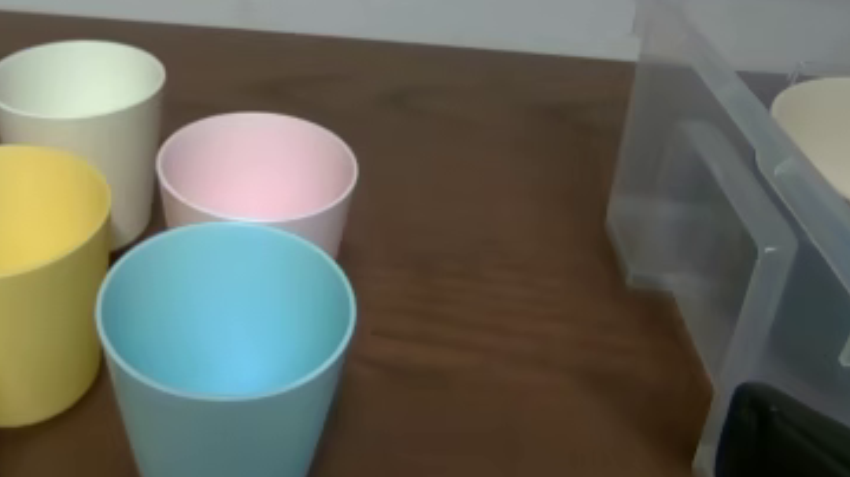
Assuming grippers parked at each side edge of the image and the closer one picks things up, will the left gripper pick up the blue cup at (225, 301)?
(A) no
(B) yes

B

If you pull the pink cup at (251, 166) toward the centre of the photo, on which side of it are you, right or left?
(A) right
(B) left

A

If the picture were flipped upside down, would the blue cup at (225, 301) be below the pink cup at (251, 166)?
(A) yes
(B) no

B

